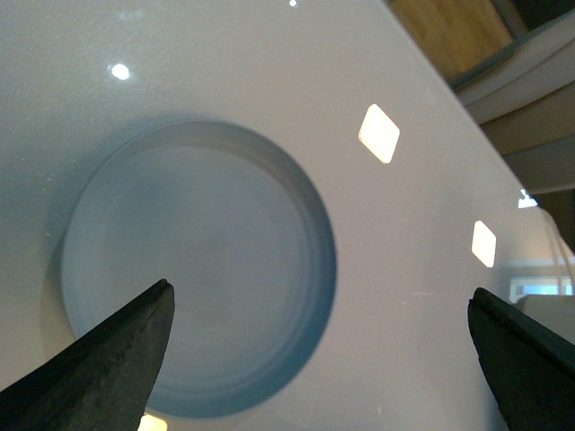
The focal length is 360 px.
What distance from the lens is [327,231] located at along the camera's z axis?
32.4 cm

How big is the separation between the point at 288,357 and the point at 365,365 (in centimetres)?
10.6

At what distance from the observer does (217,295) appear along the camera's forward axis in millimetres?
264

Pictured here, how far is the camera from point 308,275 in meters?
0.32

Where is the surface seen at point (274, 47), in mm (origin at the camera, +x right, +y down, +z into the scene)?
(-12, -173, 357)

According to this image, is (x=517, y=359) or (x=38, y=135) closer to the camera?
(x=517, y=359)

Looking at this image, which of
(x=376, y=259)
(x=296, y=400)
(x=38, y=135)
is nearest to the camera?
(x=38, y=135)

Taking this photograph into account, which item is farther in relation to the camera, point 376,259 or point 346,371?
point 376,259

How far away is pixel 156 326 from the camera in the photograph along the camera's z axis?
0.09m

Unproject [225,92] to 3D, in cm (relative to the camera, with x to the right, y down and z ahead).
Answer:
(-5.3, -11.1, 30.9)

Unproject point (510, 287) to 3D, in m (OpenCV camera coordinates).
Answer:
(0.362, 0.109, 0.575)

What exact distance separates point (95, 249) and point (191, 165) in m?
0.09

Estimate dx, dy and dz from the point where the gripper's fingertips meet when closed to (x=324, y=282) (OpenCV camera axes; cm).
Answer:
(2.4, 3.3, 21.4)

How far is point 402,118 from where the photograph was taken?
0.47 metres

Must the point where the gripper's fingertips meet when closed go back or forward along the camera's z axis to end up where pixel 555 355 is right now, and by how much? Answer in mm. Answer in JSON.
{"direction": "back", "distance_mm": 27}

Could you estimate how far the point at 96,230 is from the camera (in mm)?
226

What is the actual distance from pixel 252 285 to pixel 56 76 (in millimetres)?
198

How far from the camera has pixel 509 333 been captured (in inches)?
3.32

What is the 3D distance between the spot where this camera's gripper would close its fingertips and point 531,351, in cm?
5.1

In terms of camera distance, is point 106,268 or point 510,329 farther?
point 106,268

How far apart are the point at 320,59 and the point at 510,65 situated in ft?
1.99

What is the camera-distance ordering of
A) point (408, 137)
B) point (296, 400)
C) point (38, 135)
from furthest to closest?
point (408, 137) → point (296, 400) → point (38, 135)

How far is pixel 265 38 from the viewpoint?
13.88 inches

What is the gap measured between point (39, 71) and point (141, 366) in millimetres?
234

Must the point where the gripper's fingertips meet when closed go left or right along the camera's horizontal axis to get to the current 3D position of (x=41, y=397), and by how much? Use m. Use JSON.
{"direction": "left", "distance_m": 0.050}

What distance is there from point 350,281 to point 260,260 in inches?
4.18

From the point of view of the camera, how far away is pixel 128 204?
0.24 meters
